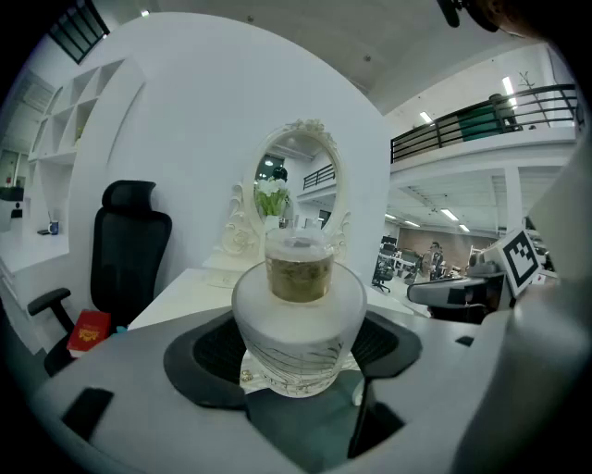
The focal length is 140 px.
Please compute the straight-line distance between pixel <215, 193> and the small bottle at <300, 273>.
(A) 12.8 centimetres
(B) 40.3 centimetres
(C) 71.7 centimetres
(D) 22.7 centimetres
C

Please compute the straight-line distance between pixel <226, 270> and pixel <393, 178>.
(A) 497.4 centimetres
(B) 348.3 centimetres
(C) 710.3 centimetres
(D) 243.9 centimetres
B

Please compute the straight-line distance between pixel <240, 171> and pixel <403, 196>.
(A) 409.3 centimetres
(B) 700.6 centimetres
A

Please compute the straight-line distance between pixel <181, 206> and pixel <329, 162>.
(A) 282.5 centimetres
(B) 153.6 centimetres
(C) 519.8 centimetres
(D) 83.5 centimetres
D

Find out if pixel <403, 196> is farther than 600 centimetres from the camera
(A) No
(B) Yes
A

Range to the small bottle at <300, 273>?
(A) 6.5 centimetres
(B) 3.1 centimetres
A

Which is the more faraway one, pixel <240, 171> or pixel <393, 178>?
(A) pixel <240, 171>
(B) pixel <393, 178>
B

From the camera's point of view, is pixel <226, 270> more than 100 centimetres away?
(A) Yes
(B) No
B

